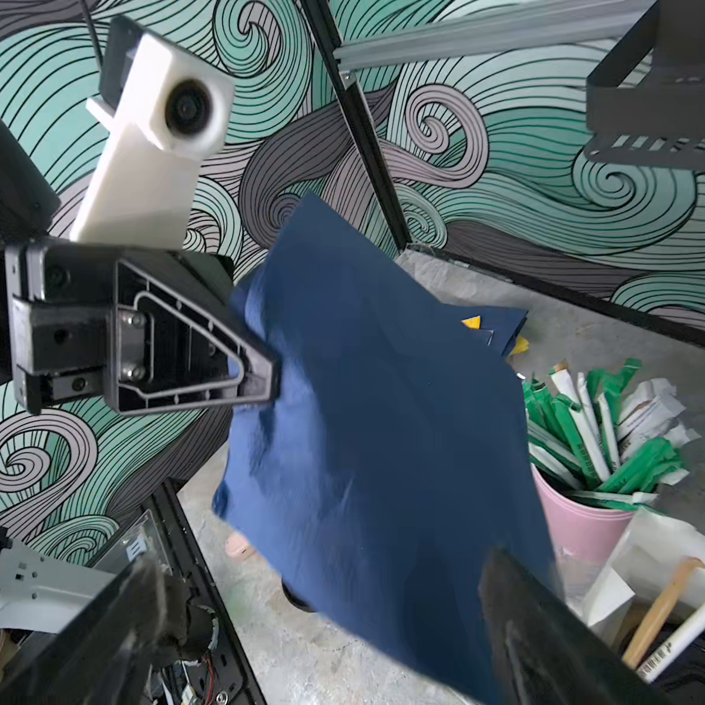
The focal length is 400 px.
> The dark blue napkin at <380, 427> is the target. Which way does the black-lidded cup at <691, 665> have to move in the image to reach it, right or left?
left
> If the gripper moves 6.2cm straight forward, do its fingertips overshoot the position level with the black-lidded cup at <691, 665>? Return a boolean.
false
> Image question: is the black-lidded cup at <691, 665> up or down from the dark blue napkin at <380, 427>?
down
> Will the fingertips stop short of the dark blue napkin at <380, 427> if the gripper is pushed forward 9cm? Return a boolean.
false
